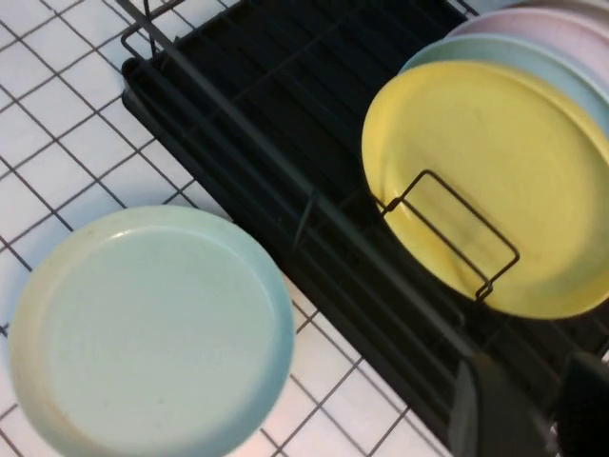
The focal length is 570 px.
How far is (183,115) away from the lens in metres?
0.49

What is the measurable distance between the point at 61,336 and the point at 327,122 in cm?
28.6

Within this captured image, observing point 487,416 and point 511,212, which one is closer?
point 487,416

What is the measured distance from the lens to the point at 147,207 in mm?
450

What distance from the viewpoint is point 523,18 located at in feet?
1.15

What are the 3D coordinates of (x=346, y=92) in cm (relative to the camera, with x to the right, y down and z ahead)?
(4.7, -13.3, 53.8)

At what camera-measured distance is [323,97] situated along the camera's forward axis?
534mm

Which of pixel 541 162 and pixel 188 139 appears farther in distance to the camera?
pixel 188 139

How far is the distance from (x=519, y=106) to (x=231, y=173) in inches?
9.00

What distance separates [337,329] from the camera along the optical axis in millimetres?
469

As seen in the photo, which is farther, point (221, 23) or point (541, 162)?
point (221, 23)

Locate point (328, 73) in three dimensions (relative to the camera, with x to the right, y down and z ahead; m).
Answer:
(0.030, -0.152, 0.543)

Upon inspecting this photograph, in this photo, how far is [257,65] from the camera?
53.7 centimetres

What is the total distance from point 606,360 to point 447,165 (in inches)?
8.90

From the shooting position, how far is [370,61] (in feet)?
1.82

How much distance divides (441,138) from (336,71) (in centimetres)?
16.3

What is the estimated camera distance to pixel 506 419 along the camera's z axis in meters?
0.09

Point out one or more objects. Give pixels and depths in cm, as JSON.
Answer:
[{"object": "plate", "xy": [486, 182], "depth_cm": 41.7}]
